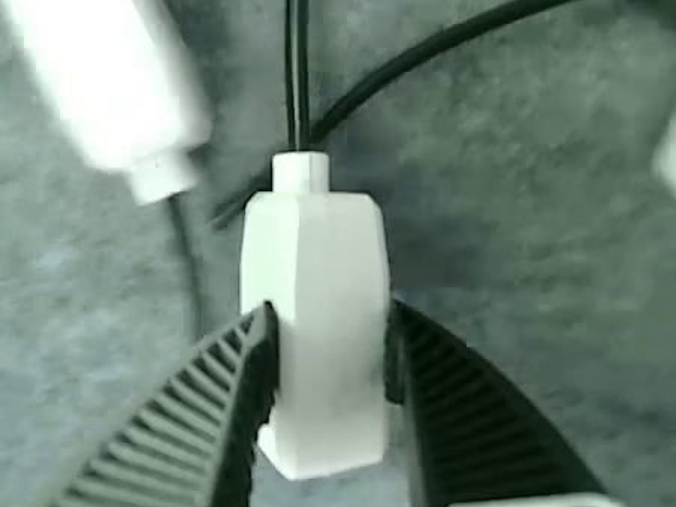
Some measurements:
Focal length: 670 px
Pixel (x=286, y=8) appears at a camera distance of 12.5 centimetres.
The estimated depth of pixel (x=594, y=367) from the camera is 13.8 centimetres.
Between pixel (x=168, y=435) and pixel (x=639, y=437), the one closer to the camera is pixel (x=168, y=435).
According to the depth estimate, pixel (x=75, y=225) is 14.1 centimetres from the camera.
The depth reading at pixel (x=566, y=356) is 13.8 centimetres.
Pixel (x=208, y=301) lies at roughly 14.1 centimetres from the camera.
